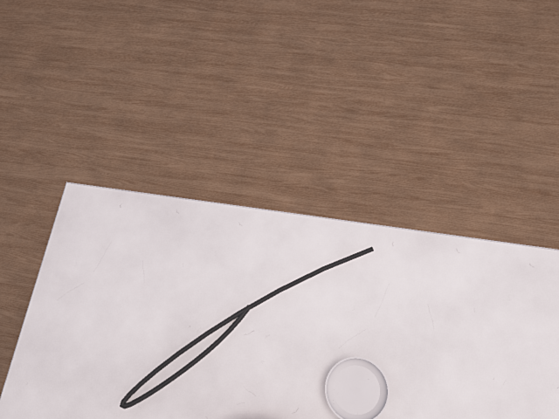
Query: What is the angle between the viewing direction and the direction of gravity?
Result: 18°
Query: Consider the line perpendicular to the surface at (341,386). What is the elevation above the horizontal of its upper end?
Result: 90°
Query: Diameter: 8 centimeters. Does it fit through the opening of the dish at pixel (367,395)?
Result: No
